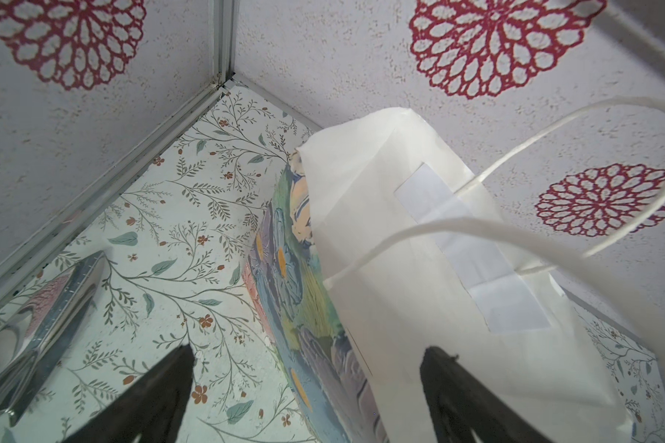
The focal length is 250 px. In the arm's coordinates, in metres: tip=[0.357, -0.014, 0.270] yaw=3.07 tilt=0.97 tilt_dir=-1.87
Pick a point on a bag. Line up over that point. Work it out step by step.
Bag: at (365, 170)
Going straight down, the gripper lands at: (246, 355)
Offset right in the picture ≈ 0.077 m
Offset up in the picture ≈ 0.150 m
Picture right, in the arm's axes = (cos(yaw), sin(yaw)) = (cos(3.07), sin(3.07)) = (-0.997, 0.072)
Picture up, in the arm's axes = (-sin(yaw), cos(yaw)) = (-0.072, -0.997)
Move = offset right · picture right + offset up · picture up = 0.077 · (-0.997, 0.072) + 0.150 · (-0.072, -0.997) = (-0.088, -0.144) m
New position = tip + move = (0.357, -0.014) + (-0.088, -0.144) = (0.269, -0.158) m
Length of the move = √((-0.088)² + (-0.144)²) = 0.169 m
Lined up before the move (within 0.02 m)? 0.169 ≥ 0.02, so no
